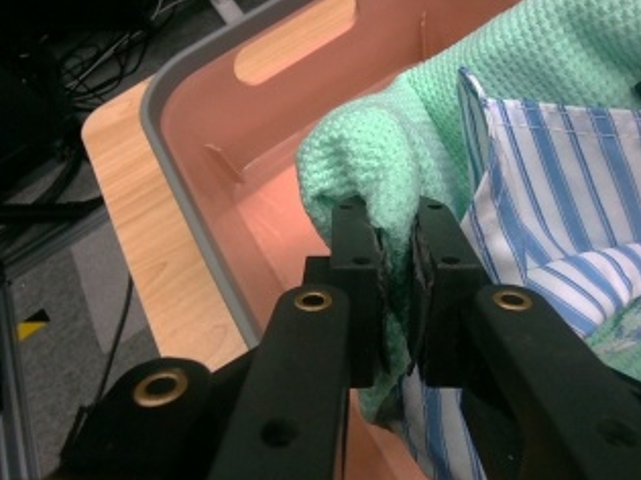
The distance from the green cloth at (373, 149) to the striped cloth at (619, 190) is 0.079 m.
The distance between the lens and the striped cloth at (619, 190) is 0.121 m.
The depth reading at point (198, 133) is 0.264 m.
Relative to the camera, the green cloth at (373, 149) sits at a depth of 0.099 m.
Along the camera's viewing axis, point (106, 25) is 1.546 m out.
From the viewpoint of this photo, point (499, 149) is 0.106 m away.
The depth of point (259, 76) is 0.272 m.
